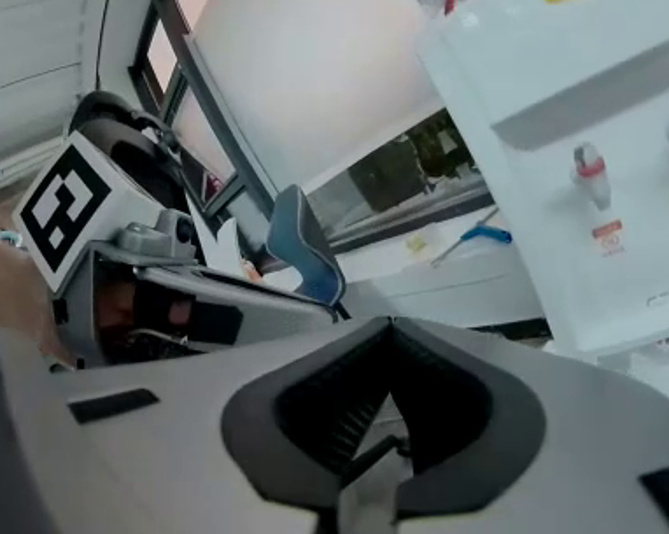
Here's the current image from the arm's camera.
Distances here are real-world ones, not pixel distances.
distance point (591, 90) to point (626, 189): 115 mm
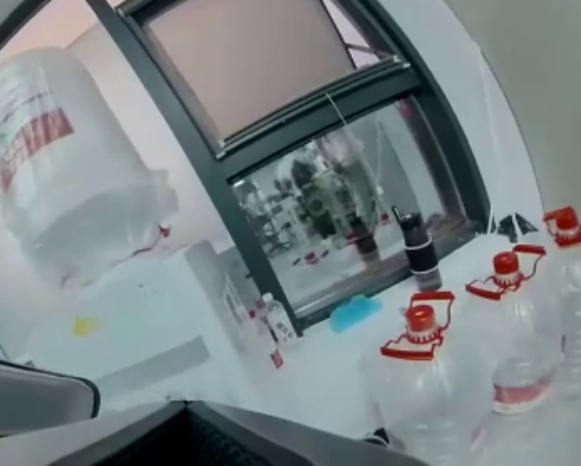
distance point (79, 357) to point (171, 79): 1006 mm
